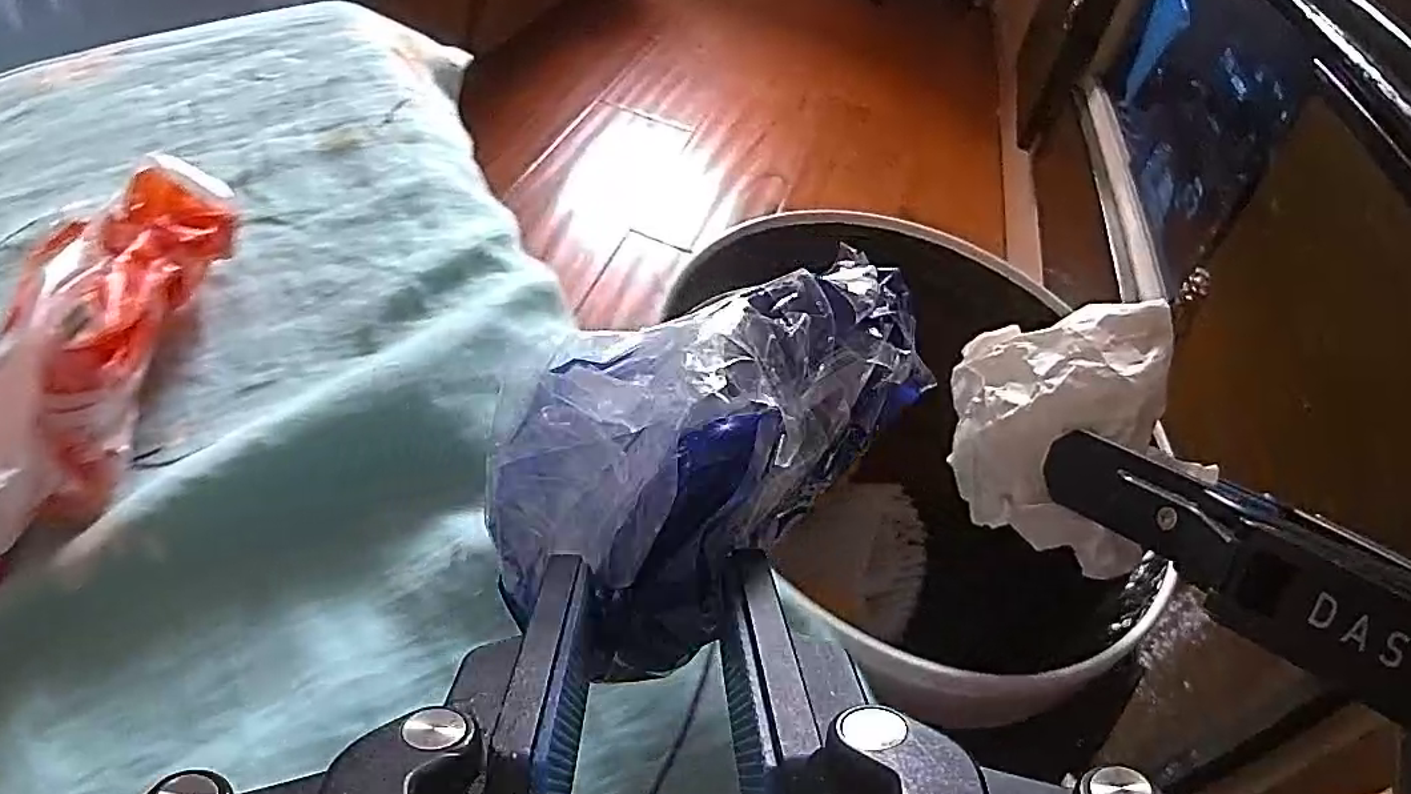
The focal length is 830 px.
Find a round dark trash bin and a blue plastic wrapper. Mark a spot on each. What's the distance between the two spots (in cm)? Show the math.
Round dark trash bin: at (1008, 632), depth ≈ 29.6 cm
Blue plastic wrapper: at (660, 450), depth ≈ 11.3 cm
Offset in the image plane ≈ 17.1 cm
Depth offset = 29.6 − 11.3 = 18.3 cm
Straight-line distance = √(offset in the image plane² + depth offset²) = √(17.1² + 18.3²) = 25.0 cm
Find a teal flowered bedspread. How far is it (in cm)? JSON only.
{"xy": [284, 584], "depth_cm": 16.1}
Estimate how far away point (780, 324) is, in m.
0.132
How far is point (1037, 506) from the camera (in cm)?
18.1
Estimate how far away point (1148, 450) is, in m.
0.170
